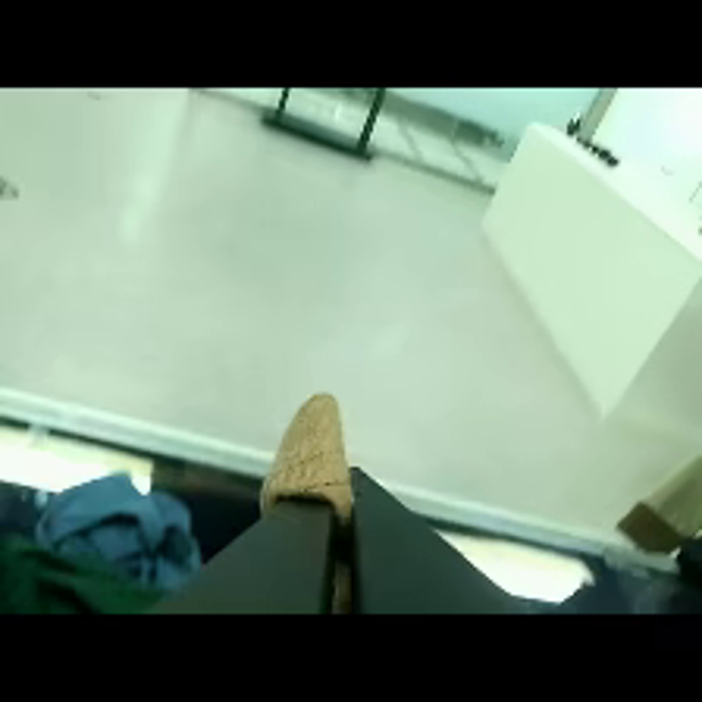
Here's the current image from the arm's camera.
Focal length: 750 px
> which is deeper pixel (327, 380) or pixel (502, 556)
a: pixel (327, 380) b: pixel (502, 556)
a
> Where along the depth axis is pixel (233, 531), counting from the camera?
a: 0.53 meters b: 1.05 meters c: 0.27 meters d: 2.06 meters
b
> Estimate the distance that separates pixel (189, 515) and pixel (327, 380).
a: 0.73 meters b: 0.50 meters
b
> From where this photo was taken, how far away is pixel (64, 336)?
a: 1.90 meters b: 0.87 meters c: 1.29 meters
c
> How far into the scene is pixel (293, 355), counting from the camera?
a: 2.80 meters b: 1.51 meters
b
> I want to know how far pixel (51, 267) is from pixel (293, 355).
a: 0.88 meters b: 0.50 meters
b
